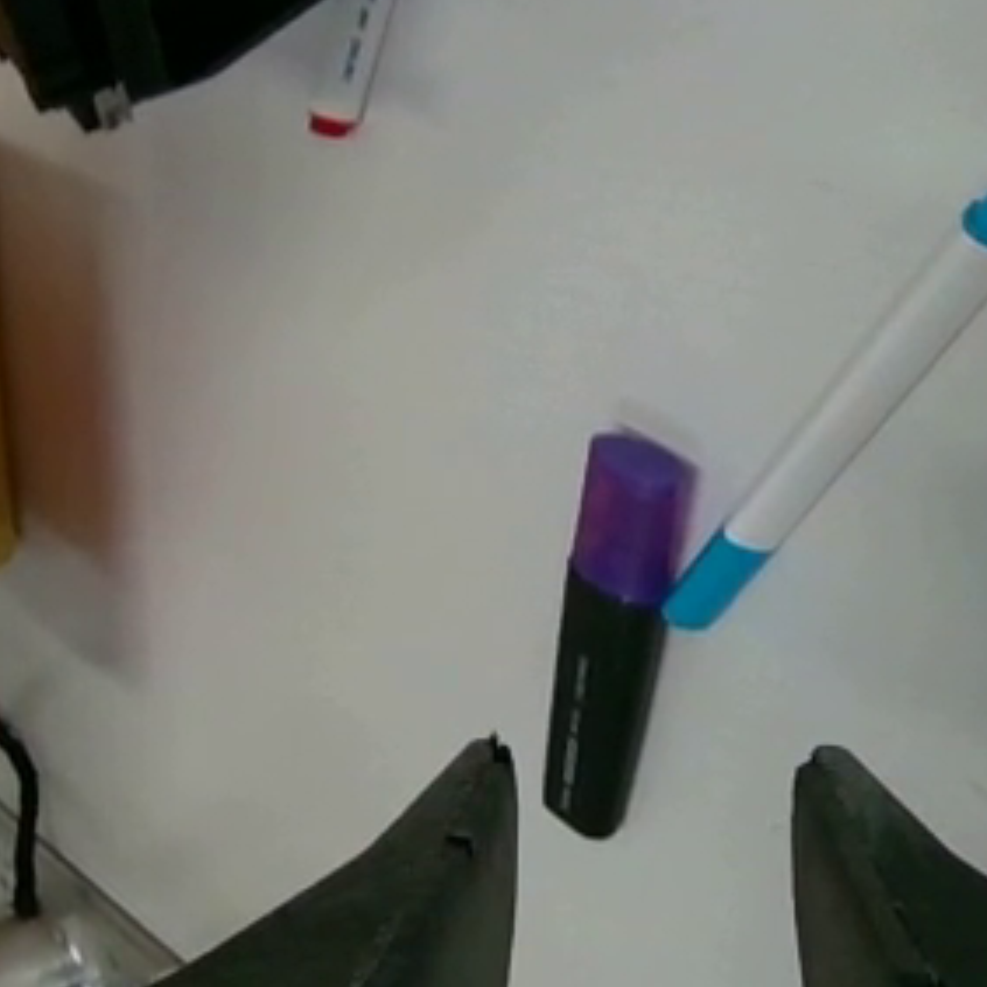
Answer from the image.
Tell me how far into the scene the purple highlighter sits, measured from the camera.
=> 303 mm
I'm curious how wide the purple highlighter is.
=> 24 mm
